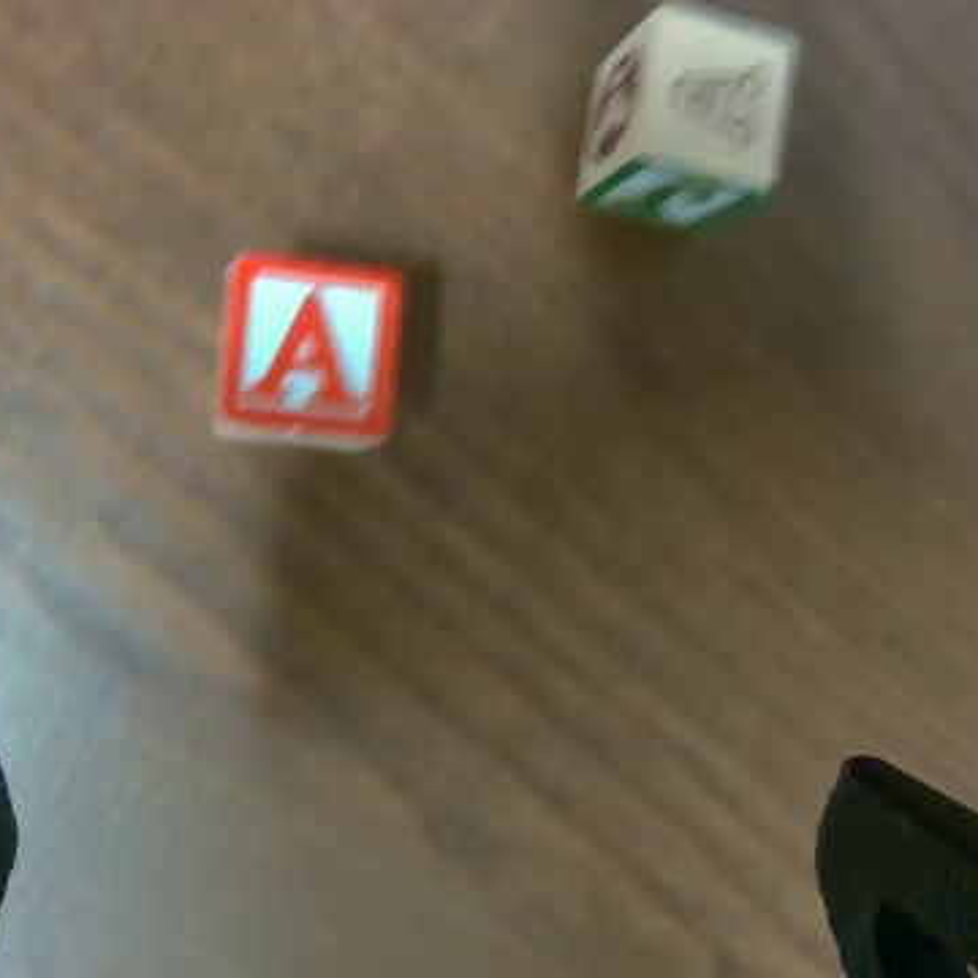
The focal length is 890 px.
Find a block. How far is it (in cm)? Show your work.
Pixel: (694, 80)
Edges: (594, 100), (784, 134)
Size in pixels = sqrt((784 - 594)**2 + (134 - 100)**2) = 193 px
Physical size ~ 3.9 cm
Distance = focal length * physical size / size in pixels = 890 * 3.9 / 193 = 18.0 cm
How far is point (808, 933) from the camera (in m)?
0.209
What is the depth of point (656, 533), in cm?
19.9
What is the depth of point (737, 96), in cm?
16.9
